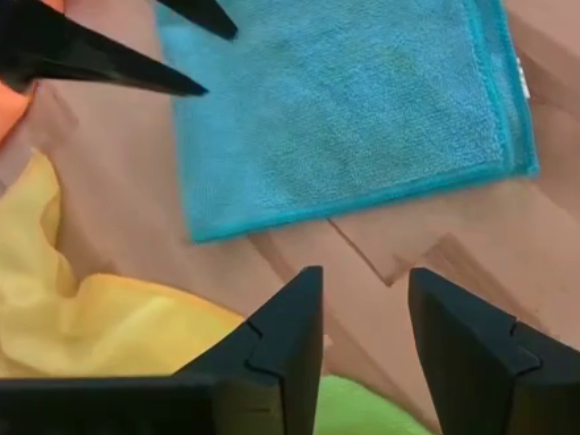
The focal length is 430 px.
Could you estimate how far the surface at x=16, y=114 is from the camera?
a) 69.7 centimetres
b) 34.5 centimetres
b
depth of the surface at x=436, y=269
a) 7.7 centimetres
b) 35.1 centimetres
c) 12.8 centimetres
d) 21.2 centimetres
d
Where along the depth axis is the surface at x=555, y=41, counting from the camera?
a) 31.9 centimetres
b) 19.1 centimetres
b
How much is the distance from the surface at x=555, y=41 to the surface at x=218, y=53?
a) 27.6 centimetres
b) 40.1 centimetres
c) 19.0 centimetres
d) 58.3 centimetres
c
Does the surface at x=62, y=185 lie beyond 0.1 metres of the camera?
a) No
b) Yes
b
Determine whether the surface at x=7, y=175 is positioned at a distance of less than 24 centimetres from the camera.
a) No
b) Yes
a
